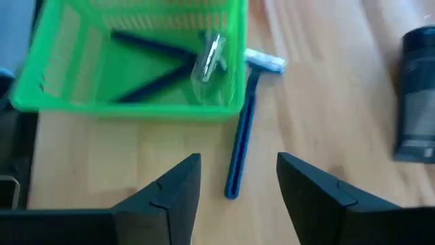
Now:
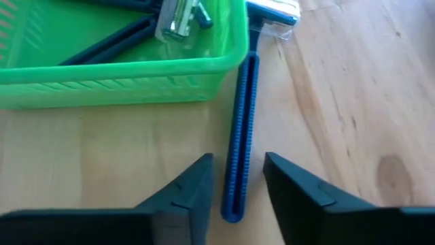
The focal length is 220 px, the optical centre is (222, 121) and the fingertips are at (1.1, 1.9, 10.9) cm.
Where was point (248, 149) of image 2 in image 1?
[244, 153]
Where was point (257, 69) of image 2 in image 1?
[254, 104]
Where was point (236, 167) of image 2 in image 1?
[236, 164]
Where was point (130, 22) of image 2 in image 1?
[174, 67]
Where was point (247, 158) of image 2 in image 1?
[243, 159]
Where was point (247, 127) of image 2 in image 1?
[245, 140]
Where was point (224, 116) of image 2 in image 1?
[231, 132]
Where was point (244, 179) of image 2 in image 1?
[240, 171]
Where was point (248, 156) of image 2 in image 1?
[244, 157]
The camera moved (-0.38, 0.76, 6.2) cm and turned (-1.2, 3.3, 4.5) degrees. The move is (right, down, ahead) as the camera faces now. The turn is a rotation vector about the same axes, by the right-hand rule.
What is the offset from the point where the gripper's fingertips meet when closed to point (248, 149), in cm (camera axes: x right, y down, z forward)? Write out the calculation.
Same point in image 1: (244, 153)
Lens distortion: small
Without the rotation = (244, 153) rotated by (1.2, -3.3, -4.5) degrees = (233, 147)
Parallax in x = 233 - 248 = -15 px
Pixels from centre = 233 - 222 = 11 px
Depth = (focal length × move right - pixels from centre × move ahead) / parallax = (220 × (-0.38) - 11 × 6.2) / (-15) = (-83.6 - 68.2) / (-15) = -151.8 / (-15) = 10.1 cm
Right of the camera = (x - centre x) × depth / focal length = (248 - 222) × 10.1 / 220 = 1.2 cm
Down from the camera = (y - centre y) × depth / focal length = (149 - 121) × 10.1 / 220 = 1.3 cm
Offset = (right, down, depth) - fingertips = (1.2, 1.3, 10.1) - (1.1, 1.9, 10.9) = (0.1, -0.6, -0.8) cm
Would the fingertips close on that exact spot? yes
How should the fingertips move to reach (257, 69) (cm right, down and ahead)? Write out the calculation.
Same point in image 1: (254, 104)
Lens distortion: small
Without the rotation = (254, 104) rotated by (1.2, -3.3, -4.5) degrees = (240, 98)
Parallax in y = 98 - 69 = 29 px
Pixels from centre = 98 - 121 = -23 px
Depth = (focal length × move down - pixels from centre × move ahead) / parallax = (220 × 0.76 - (-23) × 6.2) / 29 = (167.2 - (-142.6)) / 29 = 309.8 / 29 = 10.7 cm
Right of the camera = (x - centre x) × depth / focal length = (257 - 222) × 10.7 / 220 = 1.7 cm
Down from the camera = (y - centre y) × depth / focal length = (69 - 121) × 10.7 / 220 = -2.5 cm
Offset = (right, down, depth) - fingertips = (1.7, -2.5, 10.7) - (1.1, 1.9, 10.9) = (0.6, -4.4, -0.2) cm
Would the fingertips close on that exact spot? no
